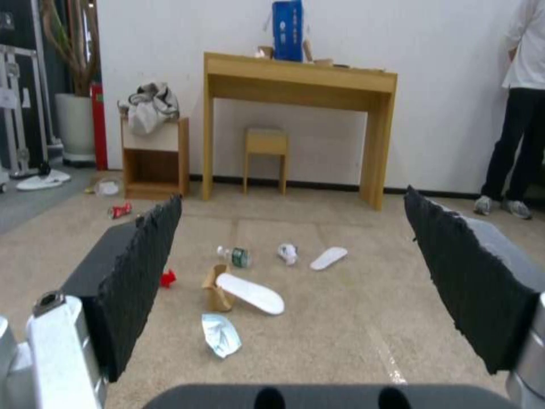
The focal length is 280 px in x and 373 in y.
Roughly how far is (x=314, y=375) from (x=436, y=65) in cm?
242.7

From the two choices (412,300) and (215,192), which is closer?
(412,300)

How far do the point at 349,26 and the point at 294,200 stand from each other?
46.99 inches

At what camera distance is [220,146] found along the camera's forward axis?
96.44 inches

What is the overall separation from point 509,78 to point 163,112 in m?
2.831

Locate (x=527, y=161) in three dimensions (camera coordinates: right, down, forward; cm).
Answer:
(215.1, -27.0, 232.8)

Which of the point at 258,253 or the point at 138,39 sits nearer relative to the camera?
the point at 258,253

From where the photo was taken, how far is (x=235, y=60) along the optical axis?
1.932m

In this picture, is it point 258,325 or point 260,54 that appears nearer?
point 258,325

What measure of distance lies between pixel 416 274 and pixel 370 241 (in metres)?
0.344

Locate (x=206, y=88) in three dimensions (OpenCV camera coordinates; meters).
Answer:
(-0.458, -0.593, 1.895)

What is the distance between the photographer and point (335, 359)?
2.854 ft

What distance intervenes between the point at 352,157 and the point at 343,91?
1.576 feet

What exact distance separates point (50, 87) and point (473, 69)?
12.449ft

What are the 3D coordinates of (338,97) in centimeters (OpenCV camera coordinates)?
(54.2, -66.4, 229.2)

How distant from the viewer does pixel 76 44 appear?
252.9cm

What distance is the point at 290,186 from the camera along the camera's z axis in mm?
2541

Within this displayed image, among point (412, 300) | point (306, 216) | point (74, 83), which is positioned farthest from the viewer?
point (74, 83)

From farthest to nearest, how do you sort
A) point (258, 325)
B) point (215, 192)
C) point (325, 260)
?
point (215, 192) → point (325, 260) → point (258, 325)

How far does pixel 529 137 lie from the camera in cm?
230.4

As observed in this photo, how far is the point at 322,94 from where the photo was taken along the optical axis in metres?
2.274

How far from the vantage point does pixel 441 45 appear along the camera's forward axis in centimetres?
236.9

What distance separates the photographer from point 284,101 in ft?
7.559
